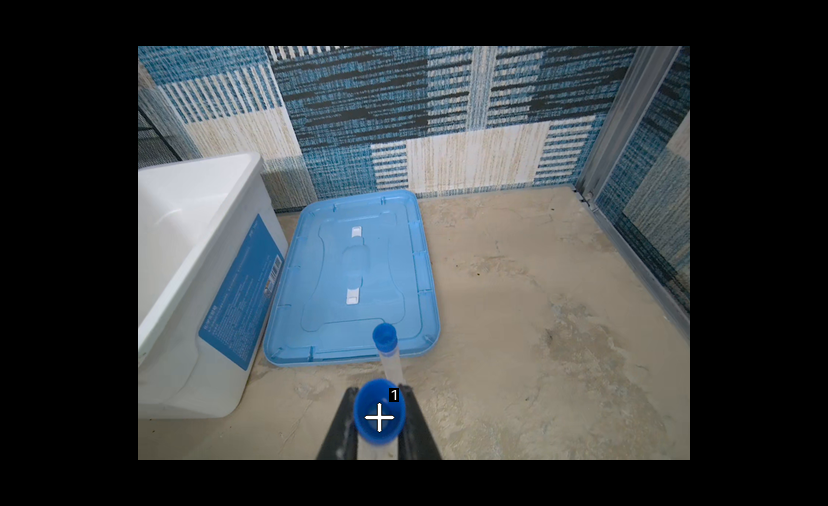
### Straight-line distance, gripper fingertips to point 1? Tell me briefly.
Estimated at 0.5 inches.

